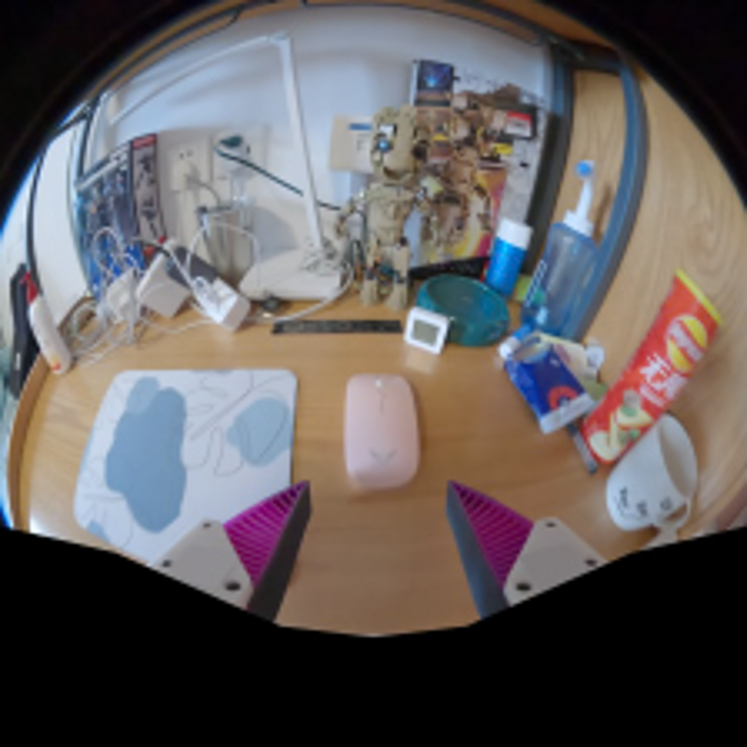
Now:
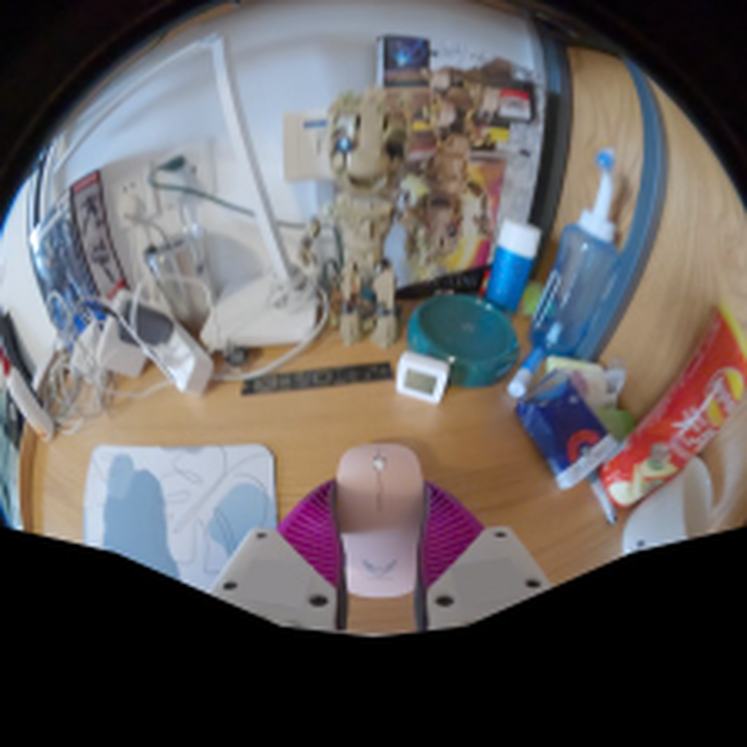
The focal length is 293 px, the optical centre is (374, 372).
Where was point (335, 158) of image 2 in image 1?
[374, 154]
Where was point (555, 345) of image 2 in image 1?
[542, 325]
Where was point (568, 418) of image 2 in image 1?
[550, 376]
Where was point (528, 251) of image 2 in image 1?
[522, 244]
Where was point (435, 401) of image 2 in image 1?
[435, 352]
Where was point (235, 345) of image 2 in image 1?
[270, 293]
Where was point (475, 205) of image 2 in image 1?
[479, 204]
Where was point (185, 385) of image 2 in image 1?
[222, 318]
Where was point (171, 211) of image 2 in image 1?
[223, 182]
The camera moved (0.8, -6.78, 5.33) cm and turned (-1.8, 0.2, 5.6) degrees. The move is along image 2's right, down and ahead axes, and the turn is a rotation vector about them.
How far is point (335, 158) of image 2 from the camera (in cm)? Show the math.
Match in image 1: (374, 154)
Lens distortion: too large to triangulate
Estimated depth ≈ 18.2 cm
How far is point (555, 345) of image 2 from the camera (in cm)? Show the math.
Match in image 1: (542, 325)
Lens distortion: too large to triangulate
Estimated depth ≈ 30.3 cm
